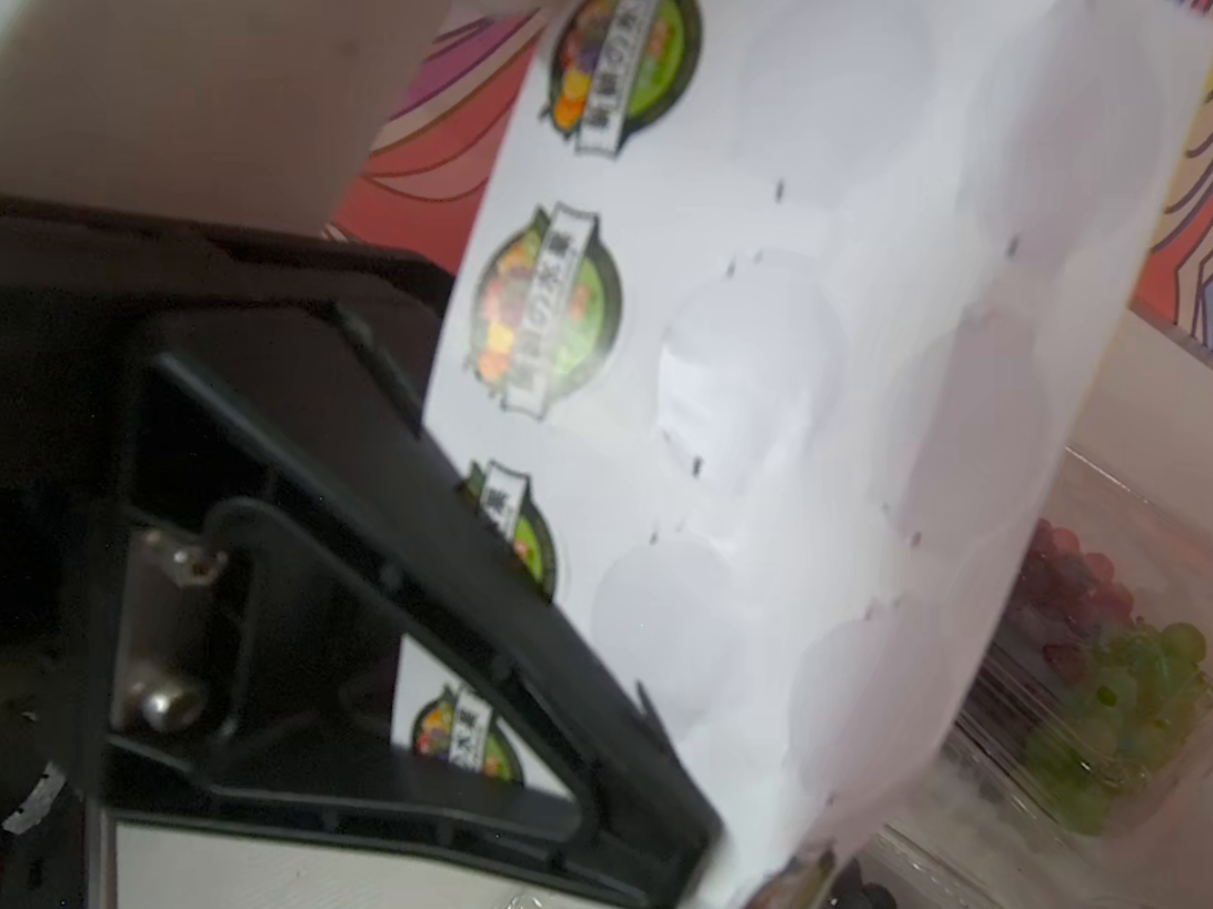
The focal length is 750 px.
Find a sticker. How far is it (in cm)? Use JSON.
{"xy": [630, 38], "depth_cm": 8.4}
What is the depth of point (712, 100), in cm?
8.1
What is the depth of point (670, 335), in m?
0.085
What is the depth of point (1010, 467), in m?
0.081
